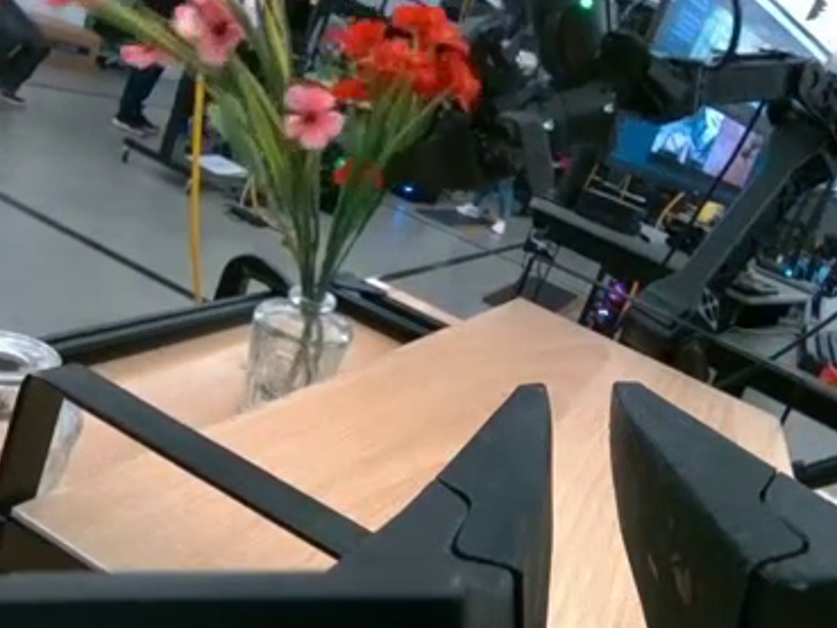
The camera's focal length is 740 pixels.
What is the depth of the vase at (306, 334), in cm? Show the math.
Real size ≈ 7.3 cm
Edges: (247, 359), (345, 319)
Size in the image = √((345 − 247)² + (359 − 319)²) = 106 px
Distance from the camera = focal length × real size / size in the image = 740 × 7.3 / 106 = 51.0 cm
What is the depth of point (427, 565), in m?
0.058
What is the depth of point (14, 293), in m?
2.312
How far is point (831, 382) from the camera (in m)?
1.142
